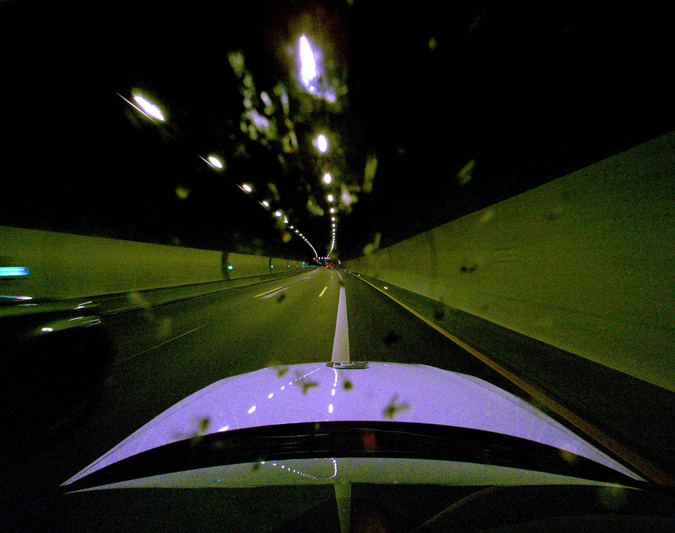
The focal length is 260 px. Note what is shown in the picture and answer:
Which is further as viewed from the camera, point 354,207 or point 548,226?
point 354,207

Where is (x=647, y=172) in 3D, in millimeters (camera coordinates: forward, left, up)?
(3173, -3907, 1169)

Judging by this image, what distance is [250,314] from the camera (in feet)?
27.1

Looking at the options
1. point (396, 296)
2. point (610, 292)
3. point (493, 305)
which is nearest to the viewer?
point (610, 292)

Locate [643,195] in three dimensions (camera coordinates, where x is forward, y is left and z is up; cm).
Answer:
(329, -400, 91)

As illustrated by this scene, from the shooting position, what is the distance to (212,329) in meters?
6.40

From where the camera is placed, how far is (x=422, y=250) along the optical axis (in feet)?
42.2

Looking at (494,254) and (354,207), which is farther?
(354,207)

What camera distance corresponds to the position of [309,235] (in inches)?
2173

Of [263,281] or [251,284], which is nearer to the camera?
[251,284]

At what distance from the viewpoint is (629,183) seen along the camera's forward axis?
340 cm

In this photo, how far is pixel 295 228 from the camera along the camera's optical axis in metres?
42.9

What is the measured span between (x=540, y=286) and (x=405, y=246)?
11.0 meters

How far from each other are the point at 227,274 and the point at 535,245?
28935 mm

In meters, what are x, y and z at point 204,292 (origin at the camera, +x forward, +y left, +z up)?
(13.97, 7.04, -1.33)

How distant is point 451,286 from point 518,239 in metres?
3.97

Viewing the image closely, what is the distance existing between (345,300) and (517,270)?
22.0ft

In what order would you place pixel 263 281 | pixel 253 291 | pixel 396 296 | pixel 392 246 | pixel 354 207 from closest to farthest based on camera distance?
pixel 396 296
pixel 253 291
pixel 392 246
pixel 354 207
pixel 263 281

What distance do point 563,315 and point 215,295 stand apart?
1373cm

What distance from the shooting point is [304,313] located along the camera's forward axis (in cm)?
841

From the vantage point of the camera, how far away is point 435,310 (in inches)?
331

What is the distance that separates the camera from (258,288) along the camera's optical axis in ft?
57.3

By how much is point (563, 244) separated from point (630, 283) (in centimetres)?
123
